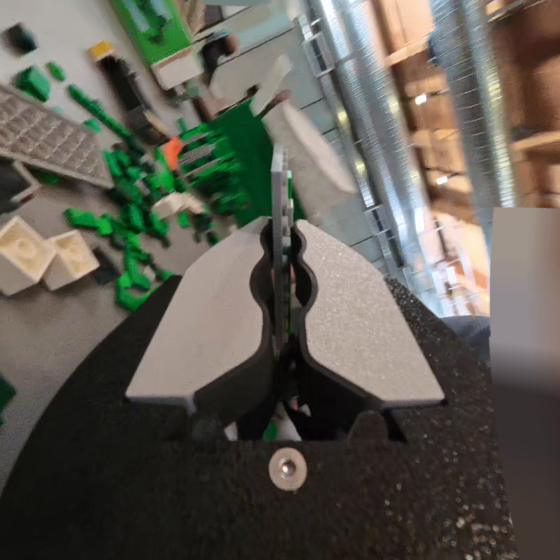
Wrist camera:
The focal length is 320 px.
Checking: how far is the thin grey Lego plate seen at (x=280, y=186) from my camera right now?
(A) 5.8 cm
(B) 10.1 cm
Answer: (B)
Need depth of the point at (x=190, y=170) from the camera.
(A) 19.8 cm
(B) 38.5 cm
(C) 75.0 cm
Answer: (B)
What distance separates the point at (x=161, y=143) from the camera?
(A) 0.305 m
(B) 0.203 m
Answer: (A)
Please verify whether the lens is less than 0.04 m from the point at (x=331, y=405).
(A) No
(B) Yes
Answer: (A)
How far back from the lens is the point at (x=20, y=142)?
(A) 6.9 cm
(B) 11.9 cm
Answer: (B)
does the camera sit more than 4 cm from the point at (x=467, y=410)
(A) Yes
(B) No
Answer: (A)
